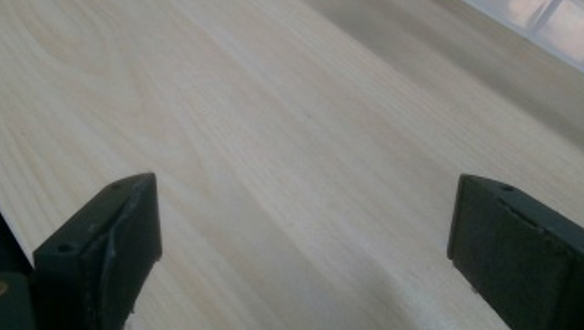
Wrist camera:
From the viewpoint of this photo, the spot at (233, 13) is 19 cm away.
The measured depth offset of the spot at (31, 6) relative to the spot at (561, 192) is 4 cm.
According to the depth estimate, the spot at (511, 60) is 18 cm from the camera.
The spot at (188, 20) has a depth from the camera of 18 cm.
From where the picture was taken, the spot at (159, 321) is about 12 cm away.
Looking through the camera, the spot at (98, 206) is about 8 cm away.
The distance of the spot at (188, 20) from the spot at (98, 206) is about 13 cm.
